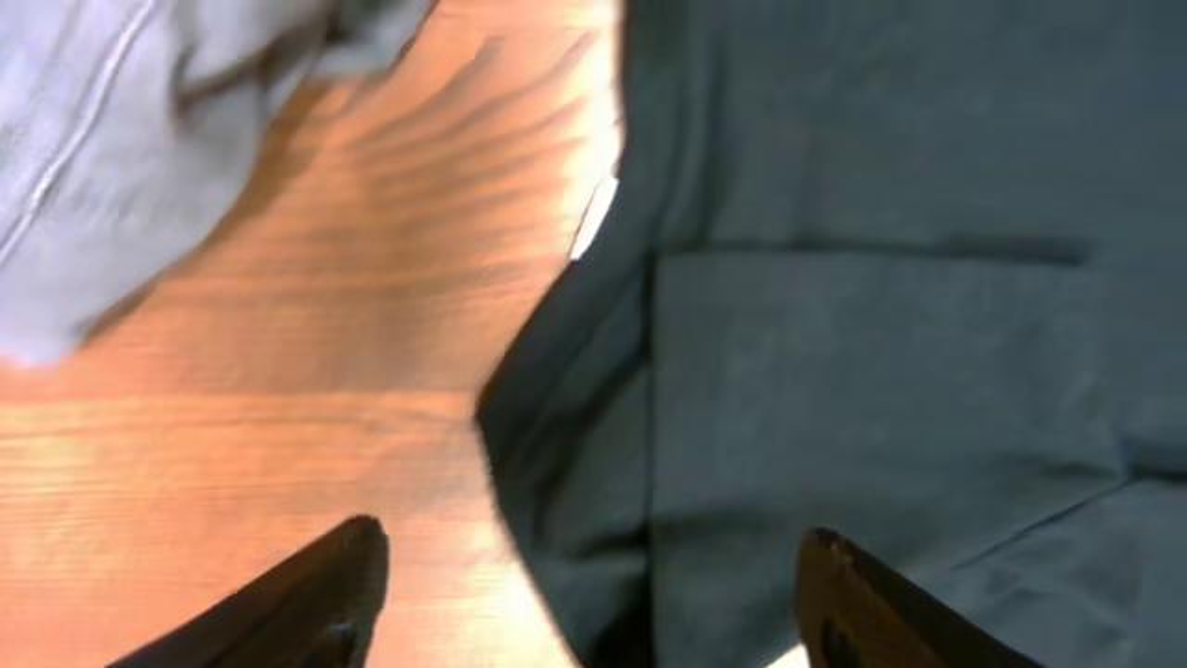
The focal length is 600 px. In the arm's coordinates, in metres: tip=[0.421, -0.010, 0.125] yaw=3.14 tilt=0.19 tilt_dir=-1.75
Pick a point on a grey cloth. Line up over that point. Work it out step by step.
Grey cloth: at (128, 128)
Spot straight below the gripper: (581, 332)
Offset right in the image ≈ -0.097 m
Offset up in the image ≈ 0.066 m
Image right, in the arm's axes = (cos(yaw), sin(yaw)) = (cos(3.14), sin(3.14)) = (-1.000, 0.002)
Image up, in the arm's axes = (-sin(yaw), cos(yaw)) = (-0.002, -1.000)
Move = offset right × image right + offset up × image up = -0.097 × (-1.000, 0.002) + 0.066 × (-0.002, -1.000) = (0.097, -0.066) m
Goal = tip + move = (0.421, -0.010) + (0.097, -0.066) = (0.518, -0.076) m
Length of the move = √(0.097² + (-0.066)²) = 0.117 m
Lined up to begin with (within 0.02 m)? 0.117 ≥ 0.02, so no
